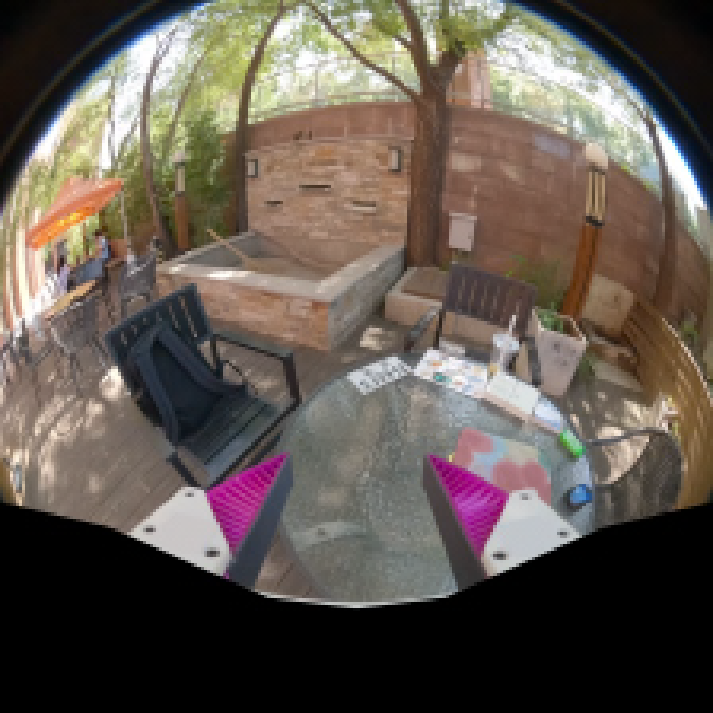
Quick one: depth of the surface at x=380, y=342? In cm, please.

226.4 centimeters.

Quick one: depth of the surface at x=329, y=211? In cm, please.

332.5 centimeters.

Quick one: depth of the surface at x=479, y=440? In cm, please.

58.5 centimeters.

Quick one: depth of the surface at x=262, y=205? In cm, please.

360.1 centimeters.

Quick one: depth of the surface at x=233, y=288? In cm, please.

217.7 centimeters.

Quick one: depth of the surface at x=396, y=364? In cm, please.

81.0 centimeters.

